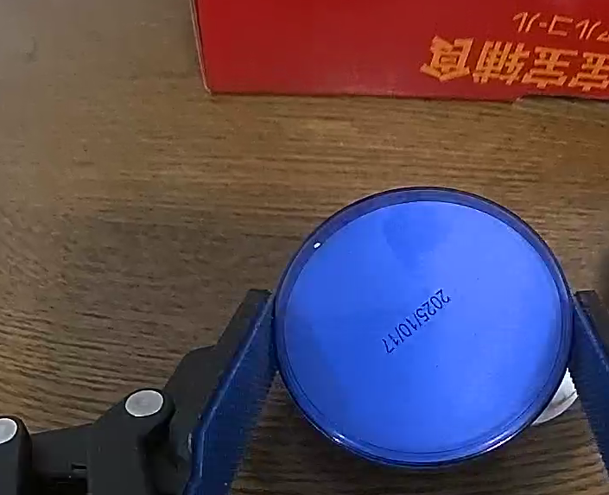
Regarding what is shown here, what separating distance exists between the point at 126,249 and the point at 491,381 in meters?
0.118

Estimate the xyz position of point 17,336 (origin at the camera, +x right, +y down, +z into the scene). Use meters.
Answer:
(-0.091, 0.031, 0.149)

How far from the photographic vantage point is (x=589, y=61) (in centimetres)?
18.2

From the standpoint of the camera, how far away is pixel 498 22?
16.9cm

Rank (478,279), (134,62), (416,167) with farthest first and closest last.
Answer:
(134,62) → (416,167) → (478,279)

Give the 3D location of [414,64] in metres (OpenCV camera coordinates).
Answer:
(0.040, -0.069, 0.189)

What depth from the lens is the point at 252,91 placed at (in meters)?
0.204

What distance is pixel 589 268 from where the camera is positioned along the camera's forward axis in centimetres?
16.1

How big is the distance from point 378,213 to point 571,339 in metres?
0.052

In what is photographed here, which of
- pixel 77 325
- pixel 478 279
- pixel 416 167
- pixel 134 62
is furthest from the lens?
pixel 134 62

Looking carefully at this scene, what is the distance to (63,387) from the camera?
0.141m

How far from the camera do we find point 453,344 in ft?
0.348

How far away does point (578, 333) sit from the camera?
0.326 feet

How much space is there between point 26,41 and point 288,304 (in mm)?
213

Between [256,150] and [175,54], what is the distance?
0.237 feet

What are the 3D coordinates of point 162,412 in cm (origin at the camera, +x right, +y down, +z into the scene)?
(-2.3, 2.7, 8.1)

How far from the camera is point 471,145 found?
193mm

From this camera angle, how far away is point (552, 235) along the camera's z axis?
0.554ft

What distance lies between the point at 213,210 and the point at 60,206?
5.7cm

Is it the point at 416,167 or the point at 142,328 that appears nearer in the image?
the point at 142,328

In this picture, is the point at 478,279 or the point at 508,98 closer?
the point at 478,279

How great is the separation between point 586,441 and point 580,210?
3.44 inches

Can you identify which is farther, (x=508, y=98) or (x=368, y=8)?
(x=508, y=98)
